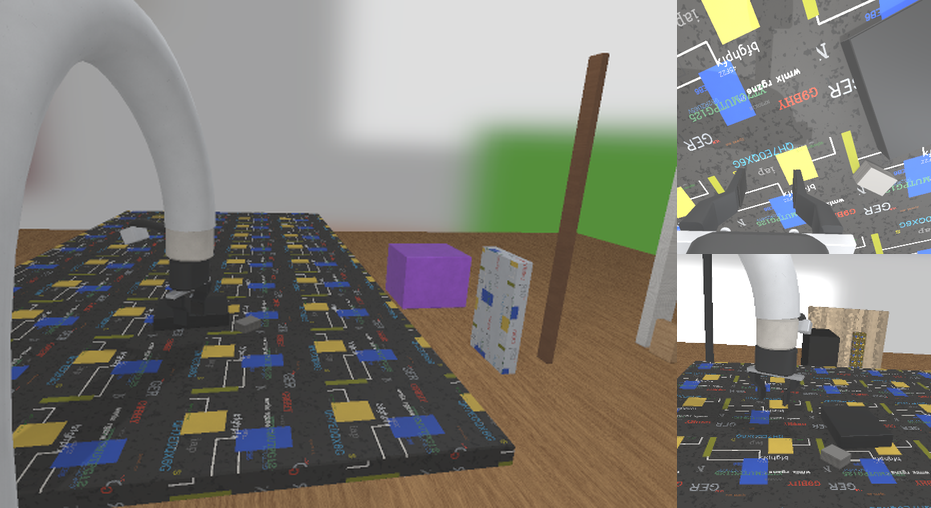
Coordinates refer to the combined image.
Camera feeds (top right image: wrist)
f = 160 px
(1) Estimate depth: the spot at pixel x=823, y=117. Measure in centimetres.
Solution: 18.5 cm.
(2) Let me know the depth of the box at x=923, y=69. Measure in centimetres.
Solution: 15.1 cm.
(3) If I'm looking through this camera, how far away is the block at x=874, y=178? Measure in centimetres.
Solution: 20.3 cm.
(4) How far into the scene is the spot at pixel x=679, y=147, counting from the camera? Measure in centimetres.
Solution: 18.0 cm.
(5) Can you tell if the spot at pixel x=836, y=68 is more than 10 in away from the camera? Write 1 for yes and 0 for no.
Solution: 0
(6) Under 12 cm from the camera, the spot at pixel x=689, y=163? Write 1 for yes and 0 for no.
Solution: 0
